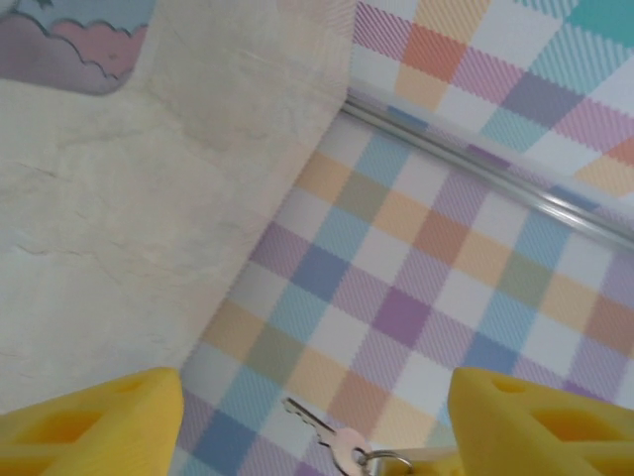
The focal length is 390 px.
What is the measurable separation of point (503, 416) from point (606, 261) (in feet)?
2.872

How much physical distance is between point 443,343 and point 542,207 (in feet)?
1.099

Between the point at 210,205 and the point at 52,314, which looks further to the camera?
the point at 210,205

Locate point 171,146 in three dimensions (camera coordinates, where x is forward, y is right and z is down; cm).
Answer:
(31.0, -11.1, -7.4)

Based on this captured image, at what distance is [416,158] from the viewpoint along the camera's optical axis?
2.669 ft

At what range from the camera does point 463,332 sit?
0.729m

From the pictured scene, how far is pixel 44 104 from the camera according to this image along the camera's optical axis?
7.57 inches

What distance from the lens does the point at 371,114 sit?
0.807 meters

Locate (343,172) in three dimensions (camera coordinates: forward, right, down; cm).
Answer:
(81.0, 6.6, -14.0)

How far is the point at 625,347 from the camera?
714 millimetres

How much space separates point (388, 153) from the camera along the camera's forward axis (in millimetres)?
818

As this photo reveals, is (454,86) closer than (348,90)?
Yes

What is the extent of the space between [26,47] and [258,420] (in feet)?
2.321

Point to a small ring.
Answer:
(391,461)

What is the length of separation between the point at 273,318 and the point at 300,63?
1.497 ft

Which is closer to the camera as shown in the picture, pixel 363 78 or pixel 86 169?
pixel 86 169

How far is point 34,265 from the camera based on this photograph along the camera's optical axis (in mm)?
239

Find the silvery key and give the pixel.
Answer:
(321,434)

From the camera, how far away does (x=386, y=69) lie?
0.684m
